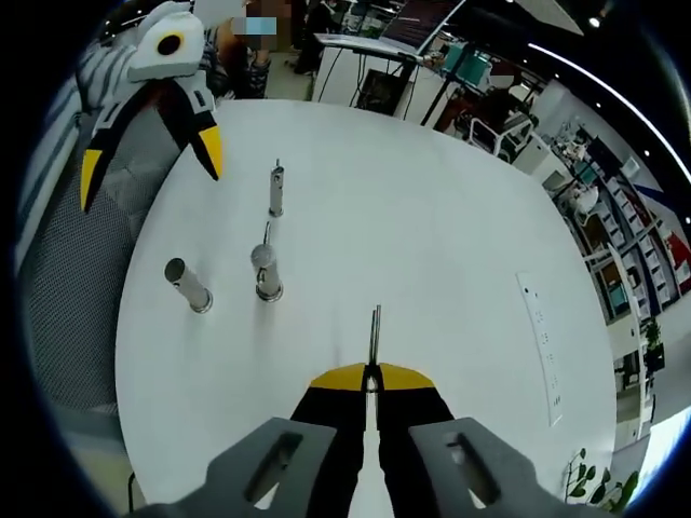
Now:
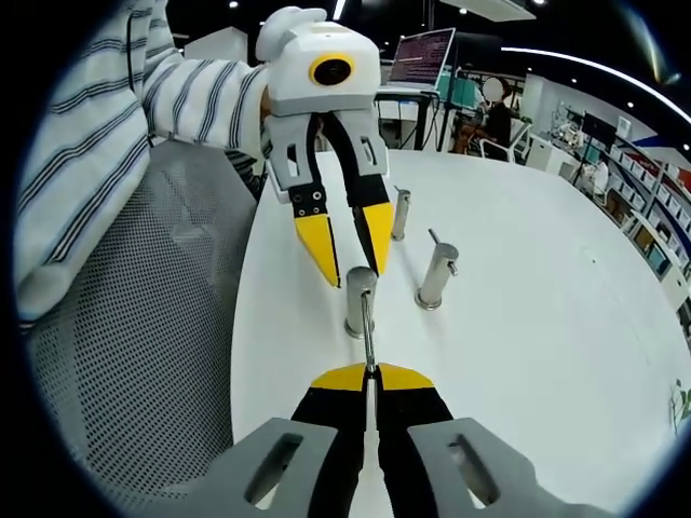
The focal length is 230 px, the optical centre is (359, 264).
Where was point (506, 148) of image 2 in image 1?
[497, 134]
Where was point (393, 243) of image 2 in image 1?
[271, 219]
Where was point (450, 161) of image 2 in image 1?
[407, 131]
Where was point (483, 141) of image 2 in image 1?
[474, 120]
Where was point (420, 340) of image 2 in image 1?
[245, 328]
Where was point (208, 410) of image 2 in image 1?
[107, 347]
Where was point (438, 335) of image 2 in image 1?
[265, 328]
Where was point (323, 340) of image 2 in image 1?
[172, 307]
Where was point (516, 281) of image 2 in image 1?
[394, 291]
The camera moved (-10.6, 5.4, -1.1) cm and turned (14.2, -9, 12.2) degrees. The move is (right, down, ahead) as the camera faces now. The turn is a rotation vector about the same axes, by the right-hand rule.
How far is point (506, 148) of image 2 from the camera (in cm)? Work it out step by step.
Match in image 1: (497, 134)
Lens distortion: too large to triangulate
Depth ≈ 159.6 cm
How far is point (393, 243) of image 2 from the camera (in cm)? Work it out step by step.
Match in image 1: (271, 219)
Lens distortion: too large to triangulate
Depth ≈ 27.2 cm
